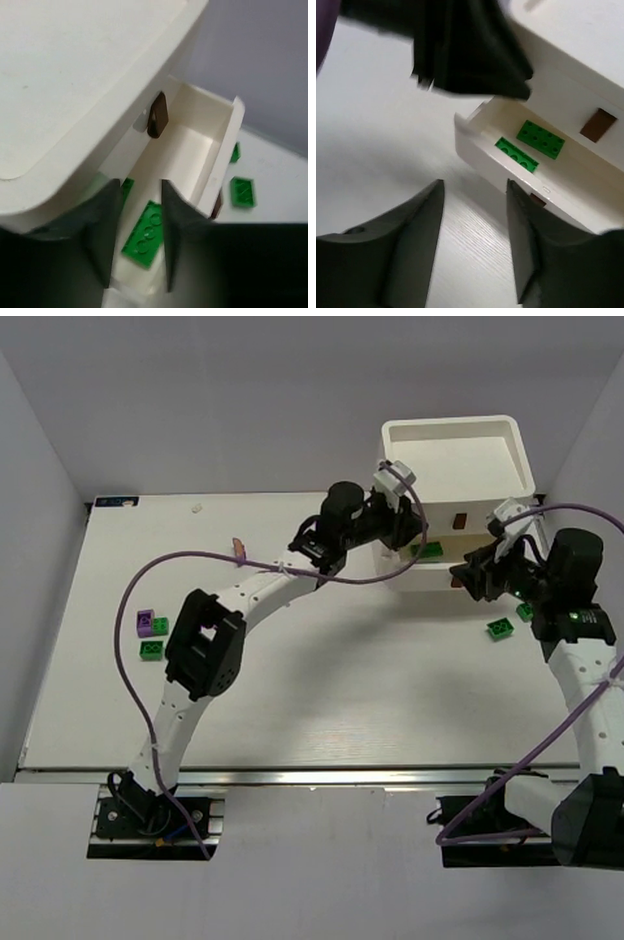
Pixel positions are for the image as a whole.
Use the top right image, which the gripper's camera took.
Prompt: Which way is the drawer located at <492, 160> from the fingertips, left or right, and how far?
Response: 0.012 metres right.

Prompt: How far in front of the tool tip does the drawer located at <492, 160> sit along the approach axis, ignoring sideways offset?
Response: It's 0.096 metres.

